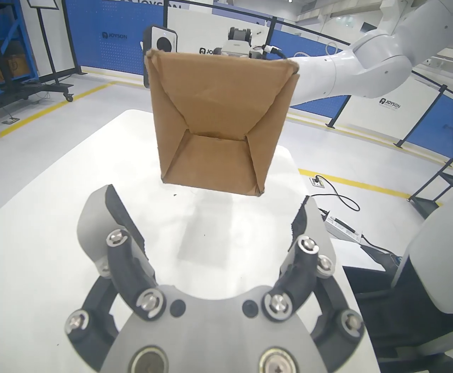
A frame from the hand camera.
The real width of the carton is roughly 7.9 centimetres.
